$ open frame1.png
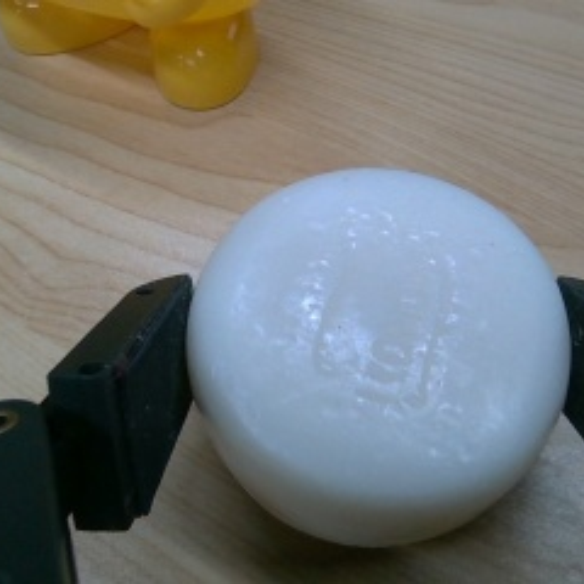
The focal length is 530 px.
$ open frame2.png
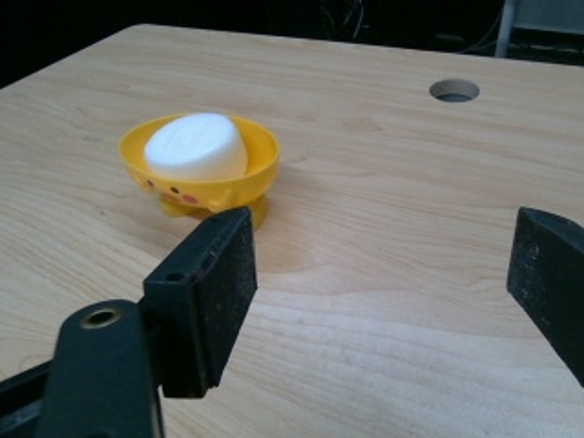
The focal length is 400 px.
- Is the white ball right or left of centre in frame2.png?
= left
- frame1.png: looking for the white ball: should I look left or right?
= right
